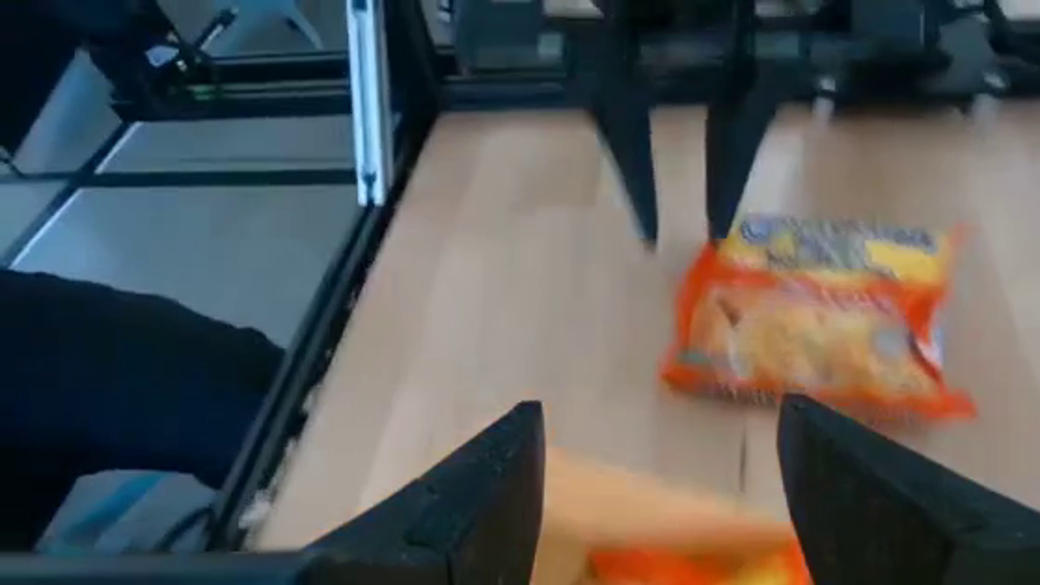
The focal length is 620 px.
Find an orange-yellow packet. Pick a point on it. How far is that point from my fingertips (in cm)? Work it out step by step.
Where the fingertips would meet: at (656, 438), depth ≈ 10.9 cm
Orange-yellow packet: at (780, 332), depth ≈ 30.3 cm
Ahead = object depth - fingertip depth = 30.3 - 10.9 = 19.4 cm
Right of the fingertips ≈ 8.0 cm
Down from the fingertips ≈ -1.9 cm
Distance = √(ahead² + right² + down²) = √(19.4² + 8.0² + (-1.9)²) = 21.1 cm
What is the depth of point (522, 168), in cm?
44.0
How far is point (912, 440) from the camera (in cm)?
28.7
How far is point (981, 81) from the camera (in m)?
0.41
